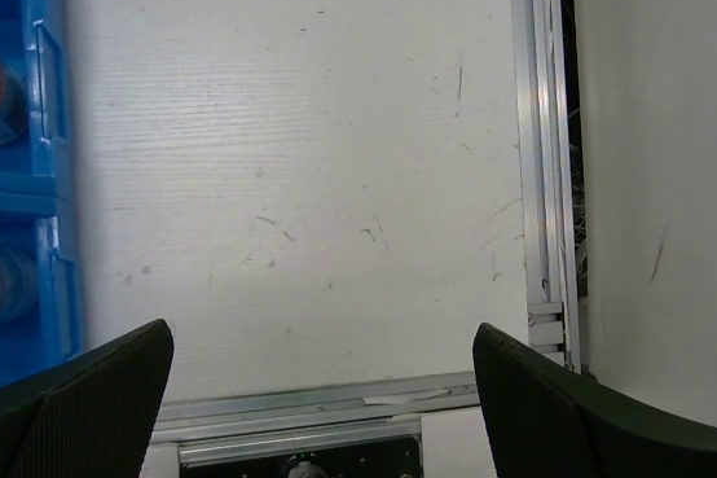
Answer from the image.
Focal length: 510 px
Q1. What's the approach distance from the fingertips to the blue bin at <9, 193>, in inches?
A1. ~6 inches

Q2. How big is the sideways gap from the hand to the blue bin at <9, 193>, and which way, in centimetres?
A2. 20 centimetres to the left

